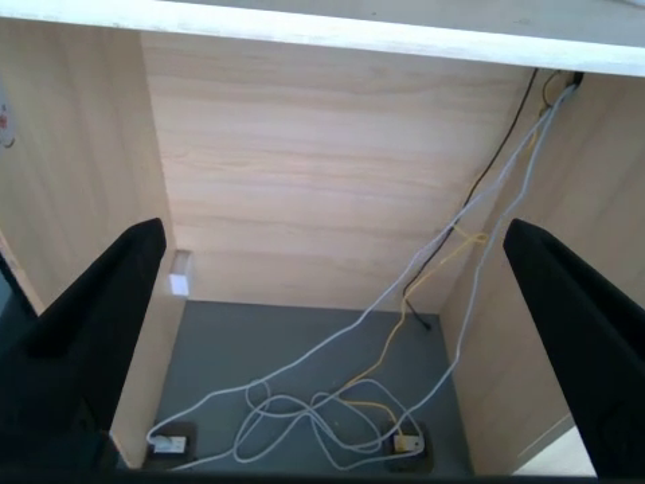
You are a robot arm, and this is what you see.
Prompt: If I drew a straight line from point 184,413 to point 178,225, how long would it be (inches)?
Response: 17.4

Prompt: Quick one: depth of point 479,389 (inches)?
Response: 41.0

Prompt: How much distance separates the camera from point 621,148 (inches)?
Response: 26.7

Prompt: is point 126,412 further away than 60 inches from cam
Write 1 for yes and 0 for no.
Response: 0

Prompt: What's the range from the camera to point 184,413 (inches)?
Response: 41.2

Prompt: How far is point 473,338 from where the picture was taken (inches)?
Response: 42.8

